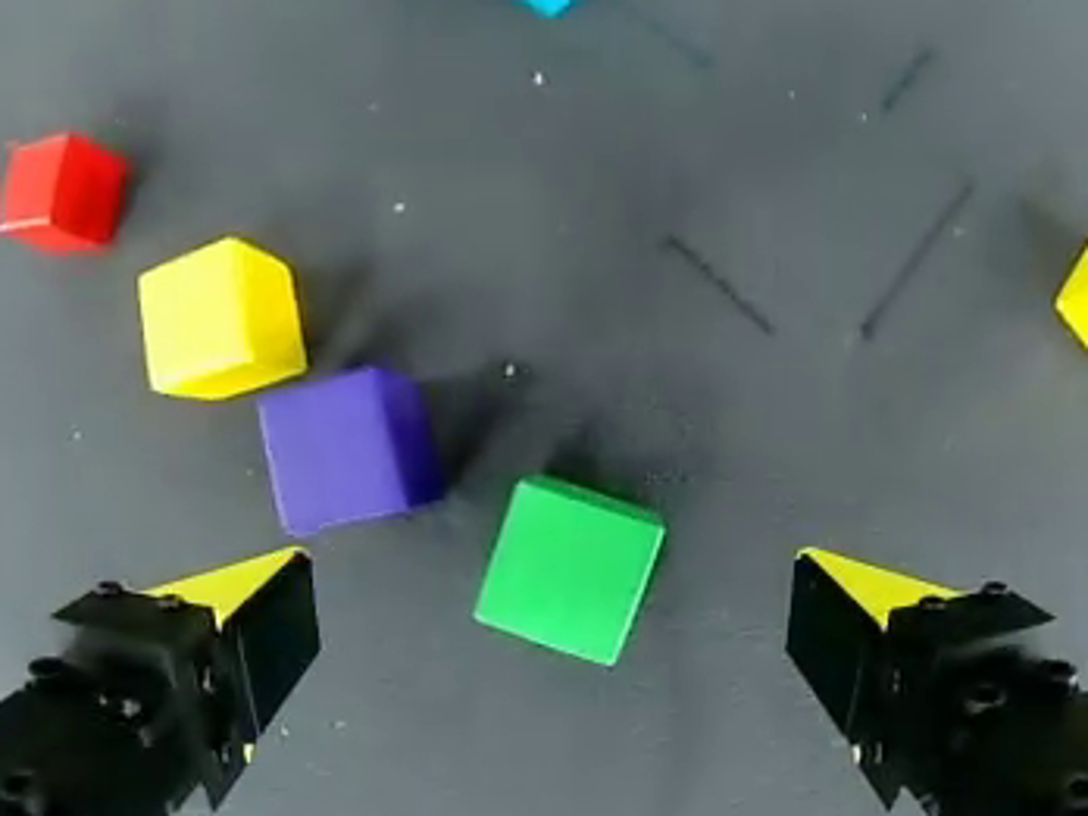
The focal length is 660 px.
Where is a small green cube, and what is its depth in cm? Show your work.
Pixel: (570, 567)
Endpoints: (496, 542), (643, 596)
Size in the image = √((643 - 496)² + (596 - 542)²) = 157 px
Real size ≈ 2.9 cm
Depth = focal length · real size / size in the image = 660 · 2.9 / 157 = 12.2 cm
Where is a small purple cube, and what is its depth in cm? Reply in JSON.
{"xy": [348, 448], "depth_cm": 12.6}
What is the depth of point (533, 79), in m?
0.170
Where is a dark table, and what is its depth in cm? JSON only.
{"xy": [873, 164], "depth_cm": 15.9}
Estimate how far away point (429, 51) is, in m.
0.174
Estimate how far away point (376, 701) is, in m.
0.145
